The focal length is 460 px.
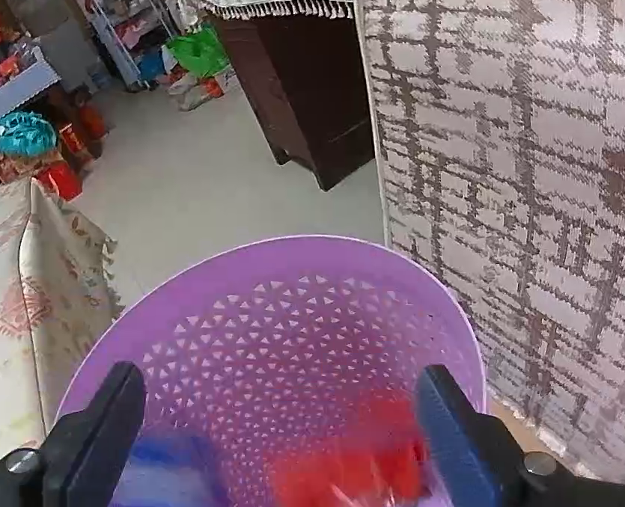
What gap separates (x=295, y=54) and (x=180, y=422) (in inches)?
51.66

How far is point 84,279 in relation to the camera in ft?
1.748

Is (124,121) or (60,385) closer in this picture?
(60,385)

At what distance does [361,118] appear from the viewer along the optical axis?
162.1cm

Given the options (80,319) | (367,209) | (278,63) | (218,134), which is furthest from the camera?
(218,134)

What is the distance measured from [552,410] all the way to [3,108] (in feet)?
10.263

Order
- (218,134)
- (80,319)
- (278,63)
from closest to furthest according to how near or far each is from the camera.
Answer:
(80,319) → (278,63) → (218,134)

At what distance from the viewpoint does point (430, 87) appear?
0.350 metres

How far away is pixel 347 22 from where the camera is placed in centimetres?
139.5

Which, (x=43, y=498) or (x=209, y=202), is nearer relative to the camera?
(x=43, y=498)

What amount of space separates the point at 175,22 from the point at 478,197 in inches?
143.98

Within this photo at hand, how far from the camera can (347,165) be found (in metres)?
1.688

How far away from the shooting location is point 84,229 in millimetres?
693

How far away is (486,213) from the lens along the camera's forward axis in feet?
1.197

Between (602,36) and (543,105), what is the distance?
0.066 m

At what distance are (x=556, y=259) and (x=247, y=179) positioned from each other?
5.589 ft

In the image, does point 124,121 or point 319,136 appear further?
point 124,121

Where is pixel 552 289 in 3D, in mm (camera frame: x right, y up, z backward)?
(193, -29, -332)

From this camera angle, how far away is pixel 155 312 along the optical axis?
10.16 inches

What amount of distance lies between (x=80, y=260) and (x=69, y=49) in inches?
178.30

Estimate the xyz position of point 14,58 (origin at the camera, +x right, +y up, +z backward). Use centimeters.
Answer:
(-193.9, 129.1, -236.0)

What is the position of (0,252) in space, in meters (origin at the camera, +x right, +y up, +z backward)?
(-0.370, 0.000, -0.456)

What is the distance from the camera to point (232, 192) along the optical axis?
189.2cm
